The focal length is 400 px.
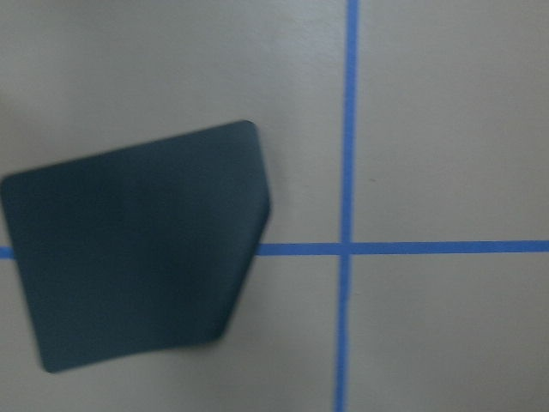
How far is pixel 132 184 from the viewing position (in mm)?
294

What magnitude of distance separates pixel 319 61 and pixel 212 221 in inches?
5.81

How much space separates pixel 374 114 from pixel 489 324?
0.200 m

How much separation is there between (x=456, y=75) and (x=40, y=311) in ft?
1.209

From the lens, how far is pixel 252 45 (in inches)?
11.81

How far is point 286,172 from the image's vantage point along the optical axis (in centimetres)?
30.8

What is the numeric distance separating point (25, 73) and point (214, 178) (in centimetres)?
15.6

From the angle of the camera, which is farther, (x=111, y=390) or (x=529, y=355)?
(x=529, y=355)

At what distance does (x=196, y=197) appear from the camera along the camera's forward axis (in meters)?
0.298

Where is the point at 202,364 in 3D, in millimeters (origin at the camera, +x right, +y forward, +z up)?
(-57, 312, -126)

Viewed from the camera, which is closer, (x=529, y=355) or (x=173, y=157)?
(x=173, y=157)

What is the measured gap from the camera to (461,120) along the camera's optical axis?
0.316 m

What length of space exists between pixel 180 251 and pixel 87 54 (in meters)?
0.160

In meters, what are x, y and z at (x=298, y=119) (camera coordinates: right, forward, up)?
(0.019, 0.306, 0.066)

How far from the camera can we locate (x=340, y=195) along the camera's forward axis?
0.313 metres

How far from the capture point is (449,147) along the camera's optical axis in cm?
31.7

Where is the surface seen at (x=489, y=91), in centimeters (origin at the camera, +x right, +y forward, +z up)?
(17.2, 31.7, 9.1)

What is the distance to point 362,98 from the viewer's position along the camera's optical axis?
1.016 ft

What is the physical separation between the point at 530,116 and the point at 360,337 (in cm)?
22.7

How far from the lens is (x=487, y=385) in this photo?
1.095 feet

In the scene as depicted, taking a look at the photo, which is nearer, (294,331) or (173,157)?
(173,157)
